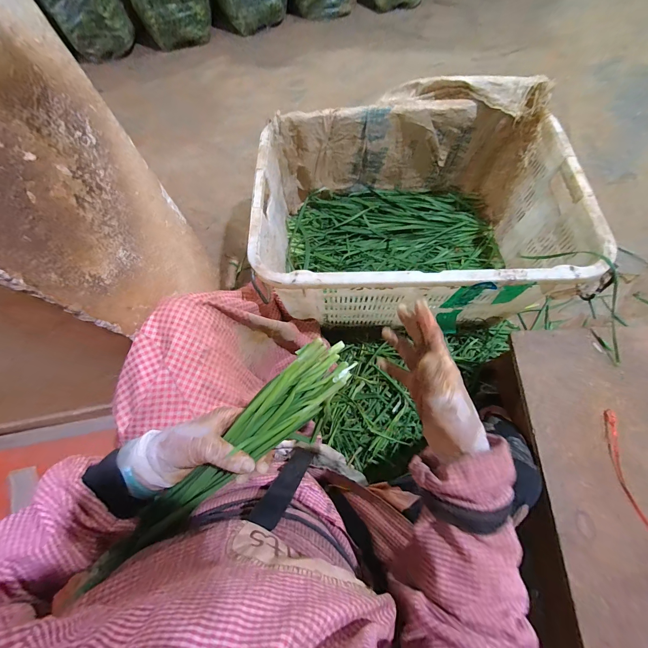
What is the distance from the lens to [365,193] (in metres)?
0.847

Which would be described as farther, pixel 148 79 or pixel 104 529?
pixel 148 79

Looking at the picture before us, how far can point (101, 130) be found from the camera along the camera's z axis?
17.02 inches

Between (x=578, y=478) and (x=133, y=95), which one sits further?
(x=133, y=95)

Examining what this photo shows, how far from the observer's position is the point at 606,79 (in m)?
1.114

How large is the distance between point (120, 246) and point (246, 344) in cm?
25.3

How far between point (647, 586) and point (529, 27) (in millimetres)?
1818

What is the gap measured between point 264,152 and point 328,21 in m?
1.158

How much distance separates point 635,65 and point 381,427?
5.445 feet

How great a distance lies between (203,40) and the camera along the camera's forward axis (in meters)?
1.268

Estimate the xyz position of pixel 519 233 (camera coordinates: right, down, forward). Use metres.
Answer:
(0.495, -0.228, 0.749)

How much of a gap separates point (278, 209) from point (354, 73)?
0.939 m

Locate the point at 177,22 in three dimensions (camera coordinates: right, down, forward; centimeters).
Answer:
(-59.6, -122.6, 120.3)

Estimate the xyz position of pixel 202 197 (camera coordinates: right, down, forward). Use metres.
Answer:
(-0.447, -0.463, 1.086)

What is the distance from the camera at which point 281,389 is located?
0.944 ft

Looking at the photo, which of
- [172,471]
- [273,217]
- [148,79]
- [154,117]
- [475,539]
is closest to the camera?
[475,539]

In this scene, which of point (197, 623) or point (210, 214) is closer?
point (197, 623)

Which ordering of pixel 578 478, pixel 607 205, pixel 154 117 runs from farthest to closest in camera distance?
pixel 154 117, pixel 607 205, pixel 578 478

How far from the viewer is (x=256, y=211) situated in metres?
0.596

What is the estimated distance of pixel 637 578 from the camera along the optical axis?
1.429 feet

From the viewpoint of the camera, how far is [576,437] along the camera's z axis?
50.8 centimetres

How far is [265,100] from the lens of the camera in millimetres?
1220

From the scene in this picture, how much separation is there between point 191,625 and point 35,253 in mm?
327
